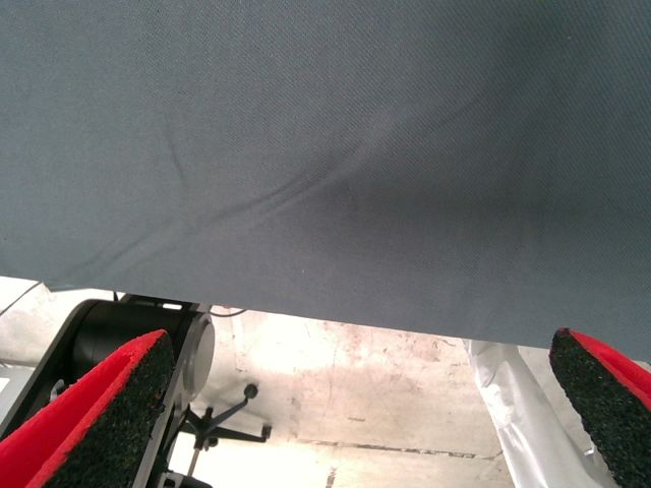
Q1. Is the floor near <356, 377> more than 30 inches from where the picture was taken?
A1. Yes

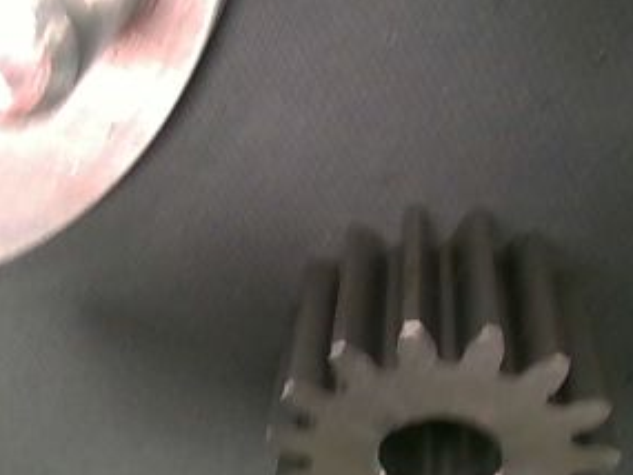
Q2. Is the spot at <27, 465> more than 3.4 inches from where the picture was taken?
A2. Yes

